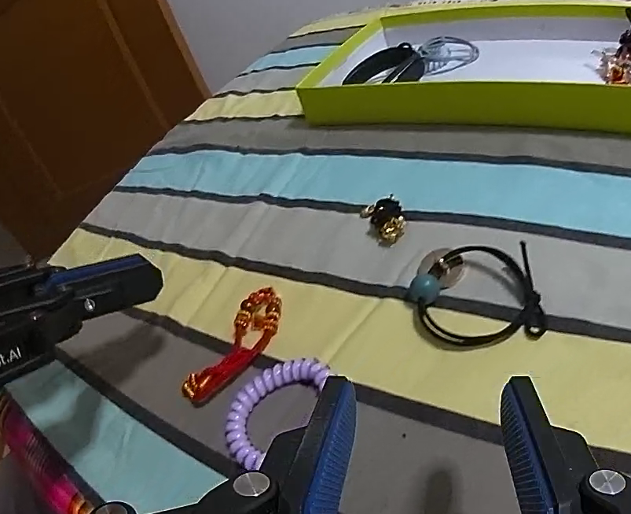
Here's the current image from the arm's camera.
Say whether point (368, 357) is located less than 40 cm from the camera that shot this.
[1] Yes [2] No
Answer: [1]
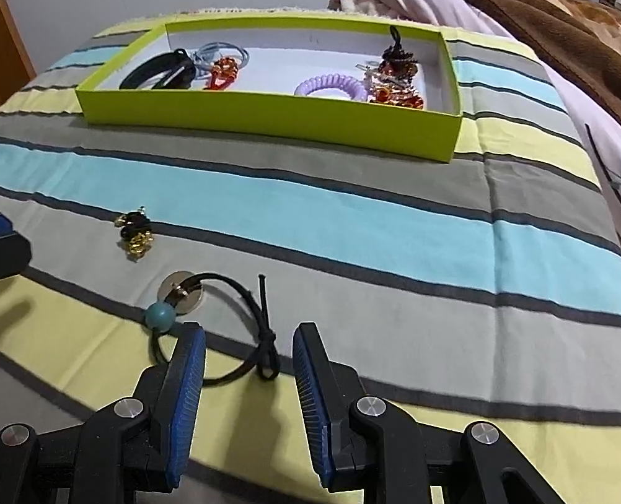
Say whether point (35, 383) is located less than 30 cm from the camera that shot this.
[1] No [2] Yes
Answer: [2]
